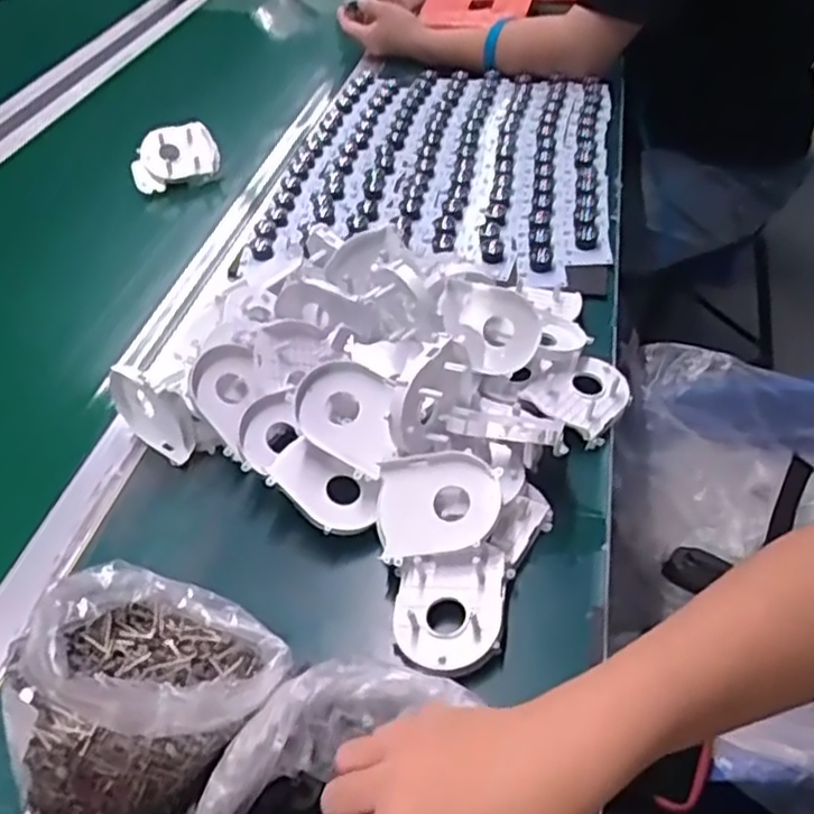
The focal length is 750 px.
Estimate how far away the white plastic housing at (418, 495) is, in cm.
48.7
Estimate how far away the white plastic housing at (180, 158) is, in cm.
89.8
